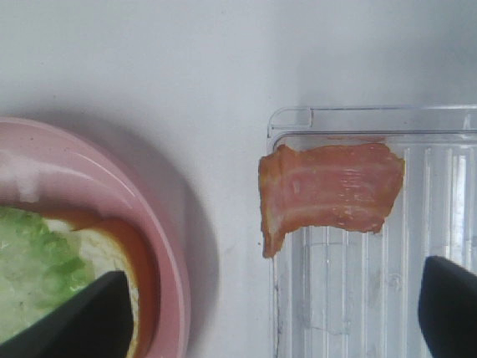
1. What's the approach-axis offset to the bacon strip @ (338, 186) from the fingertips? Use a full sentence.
The forward offset of the bacon strip @ (338, 186) from the gripper's fingertips along the tool axis is 11.6 centimeters.
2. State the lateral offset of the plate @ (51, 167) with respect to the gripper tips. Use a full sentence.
Compared with the fingertips, the plate @ (51, 167) sits off to the side by 12.9 centimeters to the left.
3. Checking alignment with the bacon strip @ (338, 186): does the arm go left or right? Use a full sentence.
Relative to the gripper, the bacon strip @ (338, 186) is on the right.
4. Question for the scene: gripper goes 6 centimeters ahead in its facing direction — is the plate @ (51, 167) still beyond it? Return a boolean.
true
